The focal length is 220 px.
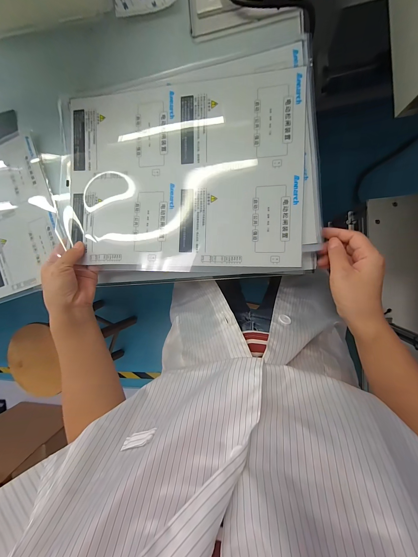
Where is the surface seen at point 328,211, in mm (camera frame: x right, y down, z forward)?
(475, -268, 867)

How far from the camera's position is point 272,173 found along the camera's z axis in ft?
1.017

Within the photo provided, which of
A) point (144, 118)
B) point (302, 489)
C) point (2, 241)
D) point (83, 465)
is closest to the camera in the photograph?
point (302, 489)

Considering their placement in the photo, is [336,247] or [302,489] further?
[336,247]

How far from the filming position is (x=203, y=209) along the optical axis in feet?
1.079

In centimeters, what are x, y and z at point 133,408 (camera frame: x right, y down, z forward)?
(-8.0, 13.8, 23.1)

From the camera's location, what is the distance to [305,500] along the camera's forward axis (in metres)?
0.148

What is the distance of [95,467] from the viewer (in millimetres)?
186

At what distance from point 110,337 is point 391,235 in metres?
1.222

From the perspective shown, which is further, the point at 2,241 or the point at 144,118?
the point at 2,241

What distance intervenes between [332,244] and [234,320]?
0.590 feet

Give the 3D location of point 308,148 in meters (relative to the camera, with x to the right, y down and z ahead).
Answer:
(0.136, -0.179, 0.300)

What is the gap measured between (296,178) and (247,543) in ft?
1.175

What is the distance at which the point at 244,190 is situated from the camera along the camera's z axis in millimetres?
319

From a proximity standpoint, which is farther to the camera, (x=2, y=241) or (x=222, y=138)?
(x=2, y=241)

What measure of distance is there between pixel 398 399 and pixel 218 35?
577 millimetres

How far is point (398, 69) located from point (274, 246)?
1.089ft

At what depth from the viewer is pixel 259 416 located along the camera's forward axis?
20.2cm

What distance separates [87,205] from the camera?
349 mm

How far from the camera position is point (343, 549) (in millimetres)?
129

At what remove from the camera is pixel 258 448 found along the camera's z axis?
0.176 m

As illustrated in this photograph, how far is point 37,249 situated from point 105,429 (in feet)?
1.208

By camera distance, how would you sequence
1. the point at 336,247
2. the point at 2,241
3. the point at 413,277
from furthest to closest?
the point at 413,277 > the point at 2,241 > the point at 336,247
